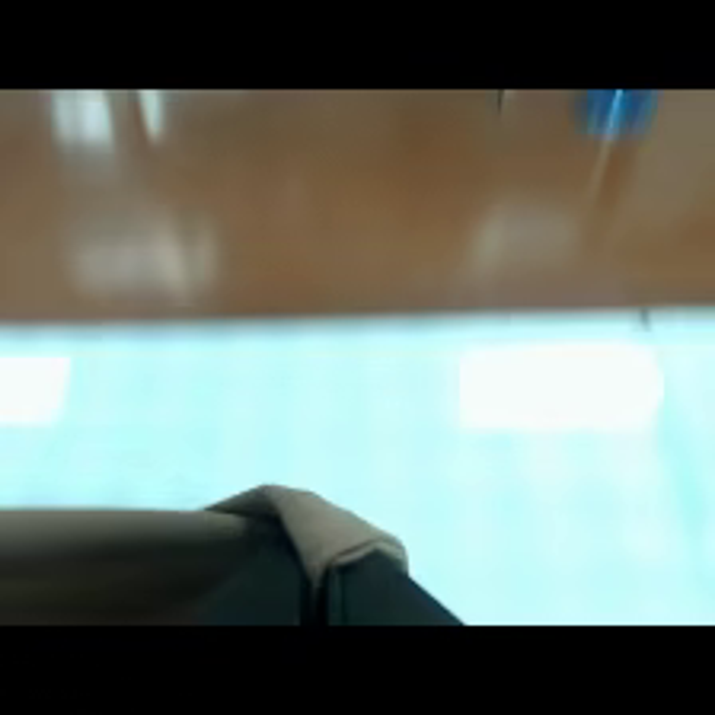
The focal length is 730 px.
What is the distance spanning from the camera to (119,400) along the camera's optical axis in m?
0.793

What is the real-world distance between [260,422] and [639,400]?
388 mm

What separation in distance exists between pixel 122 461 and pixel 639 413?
52.5 cm

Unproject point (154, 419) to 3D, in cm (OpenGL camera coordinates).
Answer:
(-16.5, -2.4, -77.8)

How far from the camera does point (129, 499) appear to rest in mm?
723

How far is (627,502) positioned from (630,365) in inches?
6.32

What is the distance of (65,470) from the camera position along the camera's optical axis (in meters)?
0.744

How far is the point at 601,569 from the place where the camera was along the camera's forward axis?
65.4 centimetres

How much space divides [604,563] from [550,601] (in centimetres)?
6.3

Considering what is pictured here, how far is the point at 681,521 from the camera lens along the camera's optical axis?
67.1 centimetres

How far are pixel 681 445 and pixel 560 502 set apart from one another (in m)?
0.137

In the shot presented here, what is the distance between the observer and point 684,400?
0.738 meters

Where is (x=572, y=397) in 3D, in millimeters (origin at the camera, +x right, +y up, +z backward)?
(270, 0, -752)

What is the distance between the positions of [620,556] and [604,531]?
26 millimetres

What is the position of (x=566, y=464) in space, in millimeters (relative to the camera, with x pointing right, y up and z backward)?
(249, -65, -712)

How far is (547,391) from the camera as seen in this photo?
29.90 inches

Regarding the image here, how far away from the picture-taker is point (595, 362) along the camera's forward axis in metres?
0.773

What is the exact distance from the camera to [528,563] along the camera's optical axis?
2.172ft
